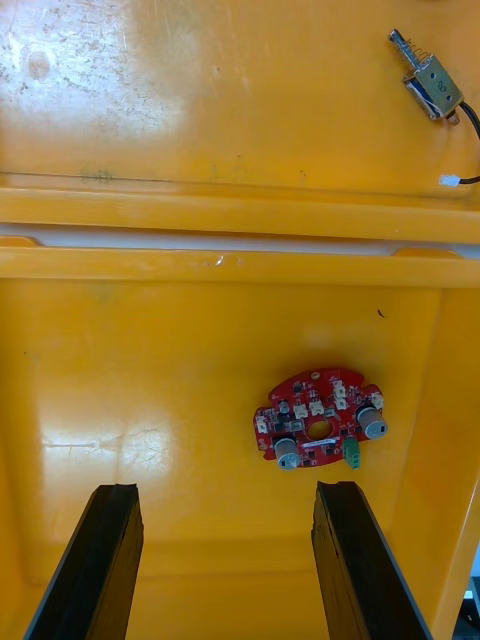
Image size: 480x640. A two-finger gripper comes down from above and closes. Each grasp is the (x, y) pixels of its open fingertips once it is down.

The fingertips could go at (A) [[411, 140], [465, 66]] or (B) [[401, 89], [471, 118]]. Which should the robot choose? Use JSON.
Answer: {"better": "A", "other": "blocked"}

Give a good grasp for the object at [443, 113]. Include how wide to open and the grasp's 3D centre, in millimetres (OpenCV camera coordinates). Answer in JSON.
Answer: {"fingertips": [[390, 99], [441, 49]], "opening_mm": 36, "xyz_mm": [103, -131, 216]}

